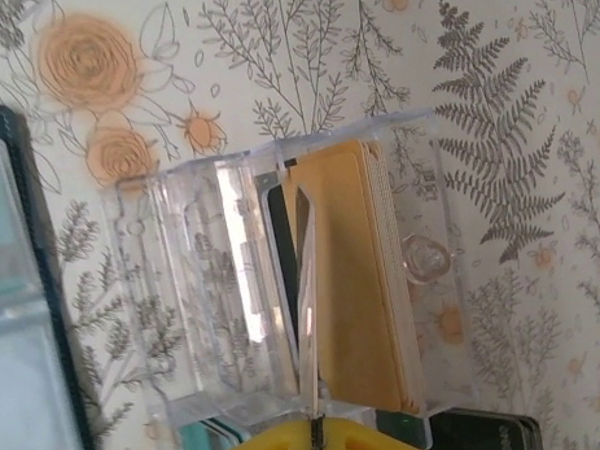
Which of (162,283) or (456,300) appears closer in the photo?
(162,283)

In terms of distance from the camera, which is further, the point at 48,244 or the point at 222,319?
the point at 222,319

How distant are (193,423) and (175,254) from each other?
73 millimetres

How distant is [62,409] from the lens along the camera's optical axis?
196mm

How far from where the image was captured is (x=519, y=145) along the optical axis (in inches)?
12.28

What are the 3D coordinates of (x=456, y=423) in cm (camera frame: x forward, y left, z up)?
(16.6, -5.3, -6.7)

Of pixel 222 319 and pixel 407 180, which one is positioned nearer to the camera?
pixel 222 319

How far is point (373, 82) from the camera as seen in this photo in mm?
272

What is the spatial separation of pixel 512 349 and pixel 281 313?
7.33 inches

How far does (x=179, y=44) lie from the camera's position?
233 millimetres

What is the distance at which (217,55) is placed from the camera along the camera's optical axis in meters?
0.24

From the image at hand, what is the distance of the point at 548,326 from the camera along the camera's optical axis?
319 mm

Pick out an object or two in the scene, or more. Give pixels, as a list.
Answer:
- clear rack [209,267]
- thin card [309,319]

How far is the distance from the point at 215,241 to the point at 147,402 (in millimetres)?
78

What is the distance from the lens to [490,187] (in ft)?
0.99

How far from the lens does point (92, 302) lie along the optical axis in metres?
0.21

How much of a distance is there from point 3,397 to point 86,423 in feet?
0.12

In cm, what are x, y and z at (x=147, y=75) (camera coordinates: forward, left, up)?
(22.7, 6.7, 6.5)
